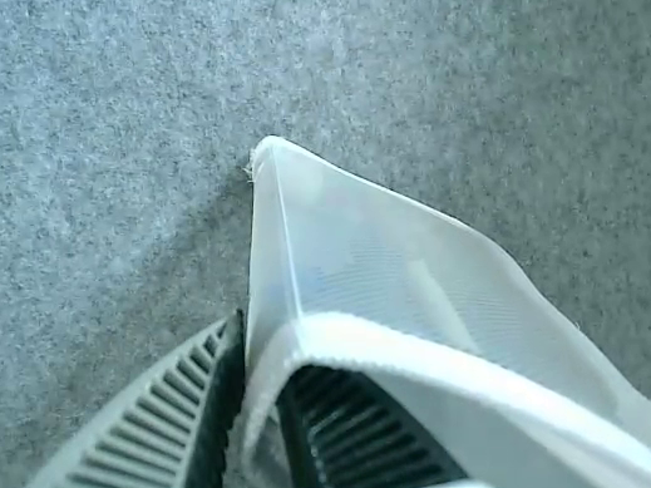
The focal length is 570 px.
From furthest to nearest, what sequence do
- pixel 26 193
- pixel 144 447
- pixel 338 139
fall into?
pixel 338 139, pixel 26 193, pixel 144 447

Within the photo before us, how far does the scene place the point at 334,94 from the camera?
0.285 m

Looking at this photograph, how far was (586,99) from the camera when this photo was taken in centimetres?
34.1

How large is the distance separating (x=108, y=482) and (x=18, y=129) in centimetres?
20.2

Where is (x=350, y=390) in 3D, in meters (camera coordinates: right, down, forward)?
(0.004, 0.026, 0.099)

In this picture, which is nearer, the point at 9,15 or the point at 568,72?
the point at 9,15

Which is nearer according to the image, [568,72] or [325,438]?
[325,438]

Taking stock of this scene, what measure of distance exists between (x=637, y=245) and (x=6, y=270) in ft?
1.111

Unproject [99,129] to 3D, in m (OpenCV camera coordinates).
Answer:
(-0.098, -0.049, 0.246)

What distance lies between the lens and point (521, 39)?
32.5cm

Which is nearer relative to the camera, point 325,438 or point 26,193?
point 325,438

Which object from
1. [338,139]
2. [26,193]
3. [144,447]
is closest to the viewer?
[144,447]

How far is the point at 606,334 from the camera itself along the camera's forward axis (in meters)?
0.336

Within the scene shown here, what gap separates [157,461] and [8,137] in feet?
0.656

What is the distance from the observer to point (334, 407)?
0.096m

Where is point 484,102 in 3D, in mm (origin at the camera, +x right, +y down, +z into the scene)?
(86, -76, 315)

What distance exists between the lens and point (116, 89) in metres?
0.249

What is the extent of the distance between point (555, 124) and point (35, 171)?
0.270m

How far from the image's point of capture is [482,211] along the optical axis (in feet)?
1.020

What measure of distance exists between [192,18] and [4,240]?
5.02 inches

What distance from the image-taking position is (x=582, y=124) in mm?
338

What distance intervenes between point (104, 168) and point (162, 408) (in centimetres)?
17.7

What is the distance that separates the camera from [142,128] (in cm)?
25.2
